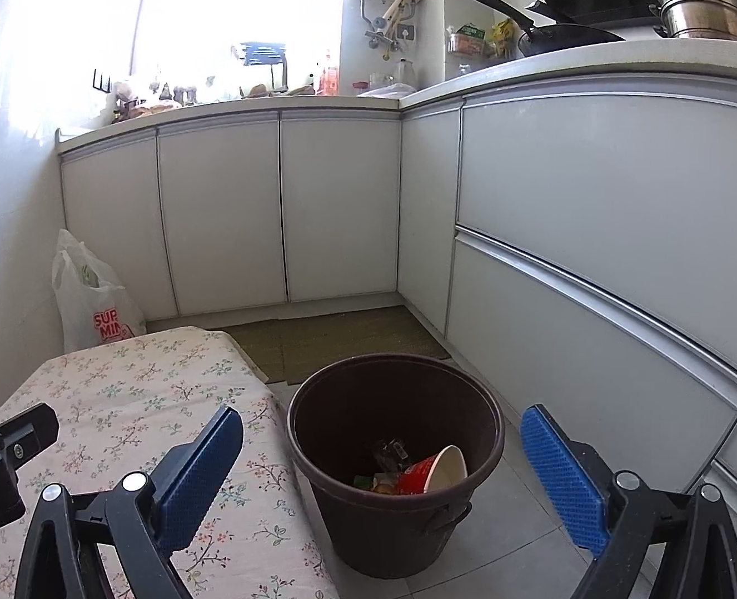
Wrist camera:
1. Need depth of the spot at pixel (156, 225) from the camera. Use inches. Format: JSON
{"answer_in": 36.7}
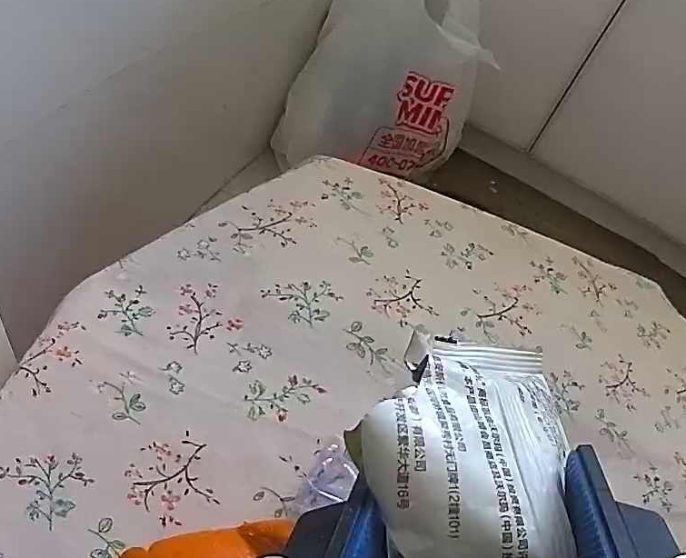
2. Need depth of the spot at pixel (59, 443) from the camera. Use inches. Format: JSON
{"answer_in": 11.2}
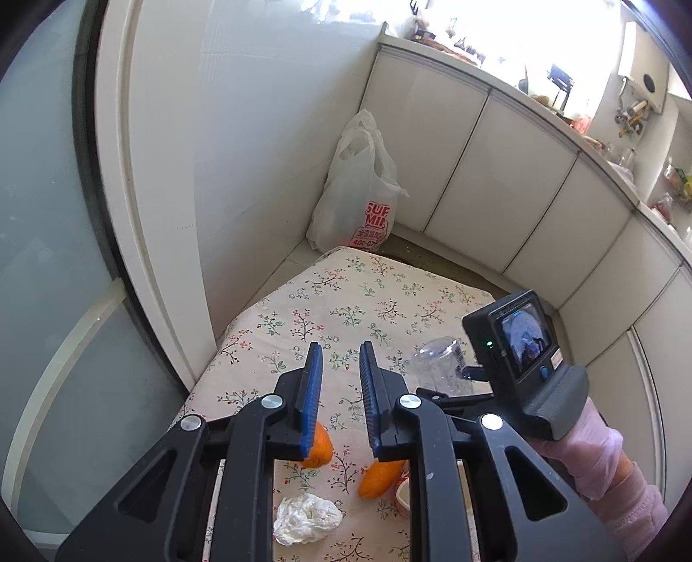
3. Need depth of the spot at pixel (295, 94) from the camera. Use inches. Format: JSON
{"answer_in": 16.8}
